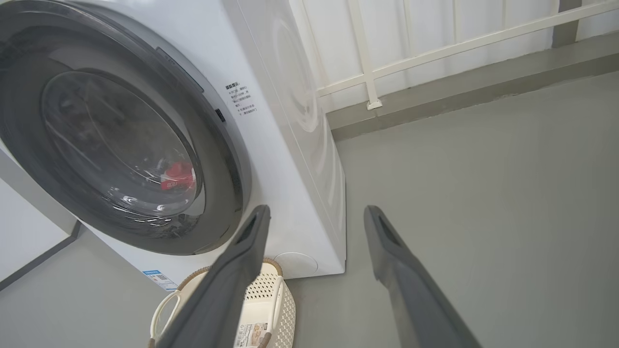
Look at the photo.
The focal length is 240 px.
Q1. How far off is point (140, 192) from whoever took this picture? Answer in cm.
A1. 53.5

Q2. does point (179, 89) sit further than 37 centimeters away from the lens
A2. no

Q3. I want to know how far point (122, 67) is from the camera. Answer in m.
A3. 0.295

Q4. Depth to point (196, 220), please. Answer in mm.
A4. 468

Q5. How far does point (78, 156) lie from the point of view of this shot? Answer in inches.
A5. 18.2

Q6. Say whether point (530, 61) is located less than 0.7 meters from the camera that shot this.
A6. no

